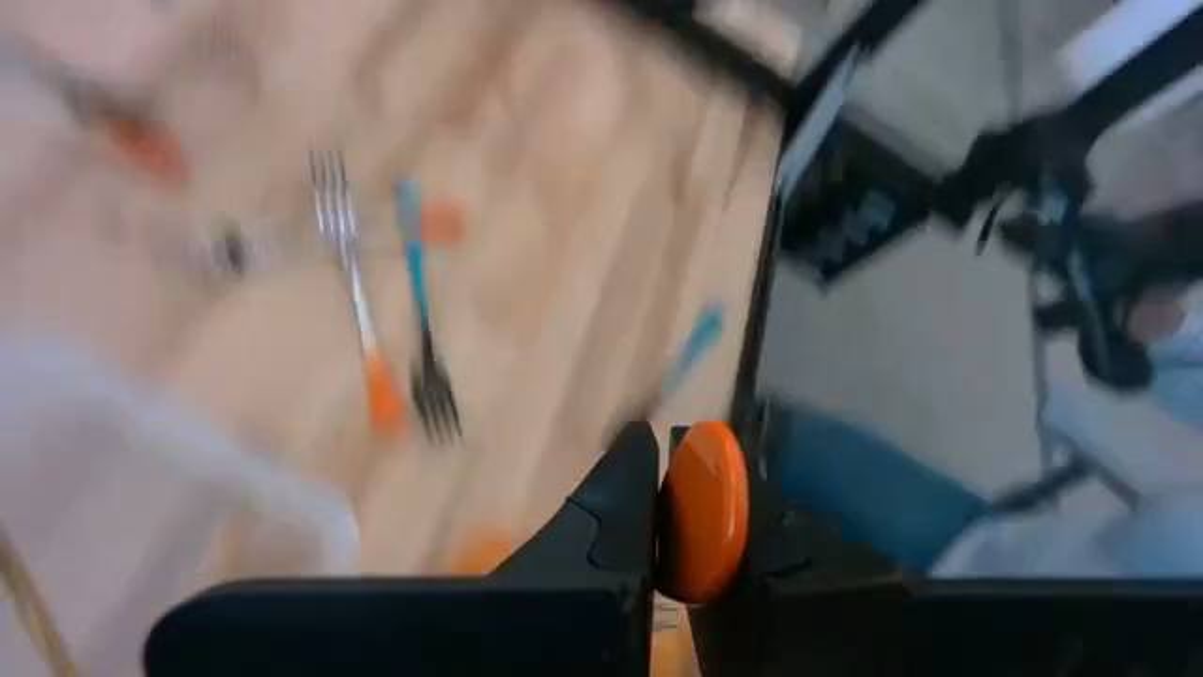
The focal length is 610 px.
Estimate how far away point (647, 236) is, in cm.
56.3
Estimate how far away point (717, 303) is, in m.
0.566
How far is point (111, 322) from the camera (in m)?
0.351
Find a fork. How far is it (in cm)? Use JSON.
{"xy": [328, 168], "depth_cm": 45.1}
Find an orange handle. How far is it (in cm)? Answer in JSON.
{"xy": [378, 375], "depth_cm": 40.5}
